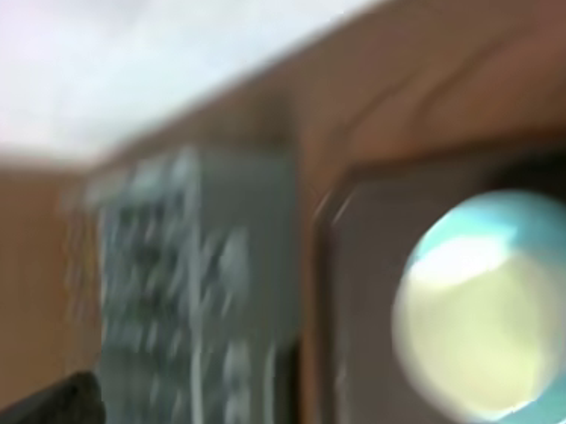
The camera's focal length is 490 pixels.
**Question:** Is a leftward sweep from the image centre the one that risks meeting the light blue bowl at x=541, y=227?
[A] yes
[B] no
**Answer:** B

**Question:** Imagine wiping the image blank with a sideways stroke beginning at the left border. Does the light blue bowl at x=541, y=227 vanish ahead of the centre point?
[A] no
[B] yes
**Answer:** A

